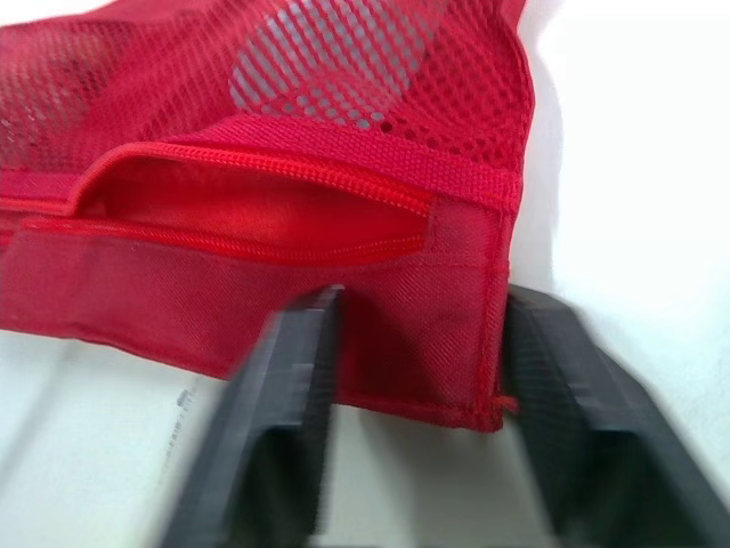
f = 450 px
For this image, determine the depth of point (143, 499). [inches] 4.2 inches
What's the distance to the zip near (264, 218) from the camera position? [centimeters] 10.9 centimeters
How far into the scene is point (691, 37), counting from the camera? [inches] 4.5 inches
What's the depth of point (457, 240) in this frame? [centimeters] 9.0 centimeters
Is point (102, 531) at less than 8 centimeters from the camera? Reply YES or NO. NO
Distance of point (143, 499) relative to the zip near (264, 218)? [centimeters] 7.5 centimeters
